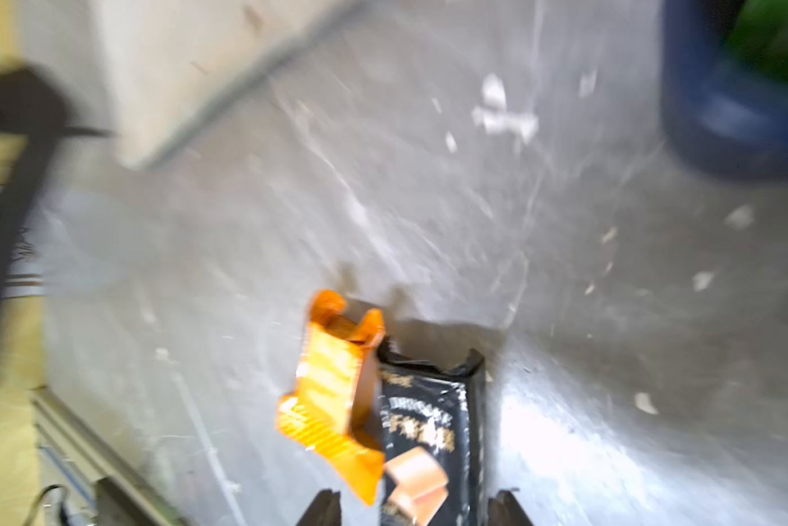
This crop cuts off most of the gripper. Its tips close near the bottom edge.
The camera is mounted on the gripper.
Relative to the gripper, the black packet @ <430, 422> is on the right.
Relative to the gripper, the orange packet @ <330, 399> is on the left.
The along-axis distance from the fingertips to the black packet @ <430, 422> works out to 4.6 cm.
For the fingertips to be even with the orange packet @ <330, 399>, the arm must advance 6.8 cm.
